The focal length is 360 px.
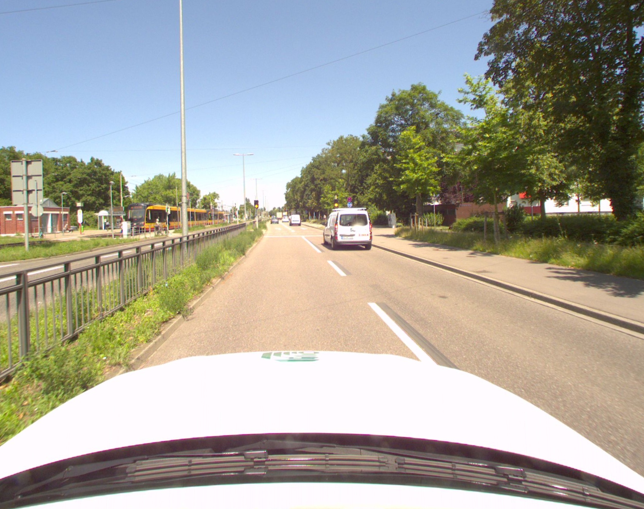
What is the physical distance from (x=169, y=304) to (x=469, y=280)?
6.54 meters

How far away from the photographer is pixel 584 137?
49.3 ft

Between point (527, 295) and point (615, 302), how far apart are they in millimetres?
1233

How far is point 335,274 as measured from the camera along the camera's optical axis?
9355mm

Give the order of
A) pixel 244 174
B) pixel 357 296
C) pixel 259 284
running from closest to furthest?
pixel 357 296 < pixel 259 284 < pixel 244 174

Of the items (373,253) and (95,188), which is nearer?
(373,253)

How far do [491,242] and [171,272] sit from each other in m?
10.7

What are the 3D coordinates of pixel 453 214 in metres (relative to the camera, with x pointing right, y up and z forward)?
(12.23, 3.88, 35.22)

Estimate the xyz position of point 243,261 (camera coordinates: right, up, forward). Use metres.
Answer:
(-2.74, -0.24, 12.04)

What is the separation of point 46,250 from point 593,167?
2350 cm

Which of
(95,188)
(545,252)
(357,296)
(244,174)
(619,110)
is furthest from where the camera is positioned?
(95,188)

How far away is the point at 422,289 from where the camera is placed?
296 inches

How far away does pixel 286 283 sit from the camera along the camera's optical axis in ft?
26.8

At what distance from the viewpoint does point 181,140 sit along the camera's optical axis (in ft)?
33.5

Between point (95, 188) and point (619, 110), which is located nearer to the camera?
point (619, 110)

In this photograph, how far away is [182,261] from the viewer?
869 centimetres

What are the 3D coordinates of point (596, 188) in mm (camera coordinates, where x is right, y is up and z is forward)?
(9957, 2452, 14032)

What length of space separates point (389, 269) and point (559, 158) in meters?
18.6

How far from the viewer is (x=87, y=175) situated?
68.9 meters

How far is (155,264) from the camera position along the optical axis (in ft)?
21.8

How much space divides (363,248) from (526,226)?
26.6ft

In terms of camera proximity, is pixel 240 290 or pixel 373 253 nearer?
pixel 240 290

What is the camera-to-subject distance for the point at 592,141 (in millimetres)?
13457
